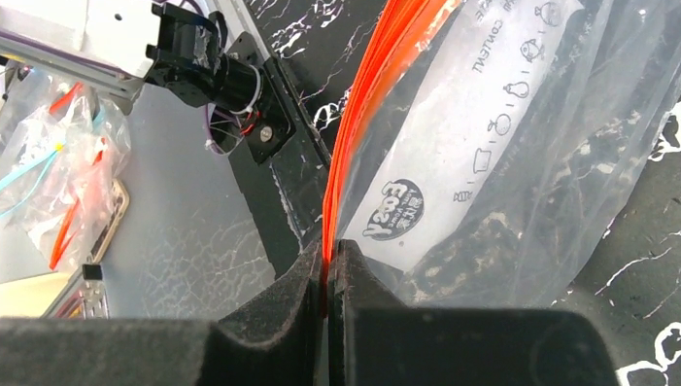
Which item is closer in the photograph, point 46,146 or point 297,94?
point 297,94

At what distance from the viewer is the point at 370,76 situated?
13.7 cm

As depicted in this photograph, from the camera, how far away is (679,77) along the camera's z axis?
26.9 cm

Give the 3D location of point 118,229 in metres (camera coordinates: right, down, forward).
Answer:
(-0.390, 0.065, 0.747)

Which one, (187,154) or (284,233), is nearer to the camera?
(284,233)

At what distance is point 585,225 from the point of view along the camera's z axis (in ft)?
0.948

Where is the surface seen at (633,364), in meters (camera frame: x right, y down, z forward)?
(0.186, 0.109, 0.258)

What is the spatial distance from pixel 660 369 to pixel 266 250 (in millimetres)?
373

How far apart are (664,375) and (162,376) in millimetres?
317

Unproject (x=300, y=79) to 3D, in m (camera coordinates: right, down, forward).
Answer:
(-0.047, -0.136, 0.507)

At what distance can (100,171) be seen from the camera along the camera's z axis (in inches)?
28.74

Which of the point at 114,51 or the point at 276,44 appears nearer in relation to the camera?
the point at 114,51

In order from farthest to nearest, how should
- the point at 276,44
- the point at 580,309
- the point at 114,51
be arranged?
the point at 276,44 → the point at 114,51 → the point at 580,309

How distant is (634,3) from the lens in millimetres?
291

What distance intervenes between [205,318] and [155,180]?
0.877 feet

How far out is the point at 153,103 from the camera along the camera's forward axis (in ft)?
2.424

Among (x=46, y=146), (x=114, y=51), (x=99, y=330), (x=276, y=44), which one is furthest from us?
(x=46, y=146)

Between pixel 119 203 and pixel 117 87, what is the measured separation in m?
0.210

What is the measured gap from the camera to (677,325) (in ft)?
0.813

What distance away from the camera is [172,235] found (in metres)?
0.627

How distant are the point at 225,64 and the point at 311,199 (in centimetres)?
18.8

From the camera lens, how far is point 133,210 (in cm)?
72.1

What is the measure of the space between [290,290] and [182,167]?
597 millimetres
